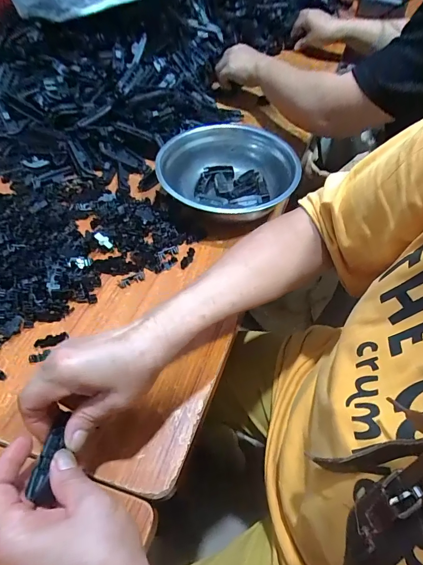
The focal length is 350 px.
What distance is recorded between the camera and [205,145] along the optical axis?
1.984 feet

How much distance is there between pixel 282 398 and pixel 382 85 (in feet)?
1.438

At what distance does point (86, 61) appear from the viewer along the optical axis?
64.6 cm

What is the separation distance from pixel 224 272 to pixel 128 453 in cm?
20.0

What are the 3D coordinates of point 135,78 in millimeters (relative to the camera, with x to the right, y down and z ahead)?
(-123, -335, 649)

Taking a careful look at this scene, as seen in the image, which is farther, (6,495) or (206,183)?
(206,183)

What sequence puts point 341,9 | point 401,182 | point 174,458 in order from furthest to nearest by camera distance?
1. point 341,9
2. point 174,458
3. point 401,182

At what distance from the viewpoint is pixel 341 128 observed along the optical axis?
1.772 ft

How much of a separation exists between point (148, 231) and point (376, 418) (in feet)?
1.260

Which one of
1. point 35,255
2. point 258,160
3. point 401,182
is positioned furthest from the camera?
point 258,160

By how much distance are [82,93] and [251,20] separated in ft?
2.075

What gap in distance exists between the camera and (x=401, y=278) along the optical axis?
25.6 centimetres

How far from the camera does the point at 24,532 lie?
0.676ft

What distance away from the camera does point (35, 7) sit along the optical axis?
66.6cm

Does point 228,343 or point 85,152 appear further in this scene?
point 85,152

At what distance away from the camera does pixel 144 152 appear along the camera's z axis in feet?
2.075

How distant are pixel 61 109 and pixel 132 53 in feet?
0.552

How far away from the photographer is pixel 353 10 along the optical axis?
1.181 m

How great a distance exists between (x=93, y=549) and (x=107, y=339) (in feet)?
0.480

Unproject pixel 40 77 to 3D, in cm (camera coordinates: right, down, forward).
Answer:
(-27.4, -32.6, 64.5)

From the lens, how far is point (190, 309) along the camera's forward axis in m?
0.311

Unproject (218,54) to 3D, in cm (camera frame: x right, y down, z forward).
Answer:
(2.1, -48.1, 82.1)

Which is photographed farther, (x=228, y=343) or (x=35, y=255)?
(x=35, y=255)
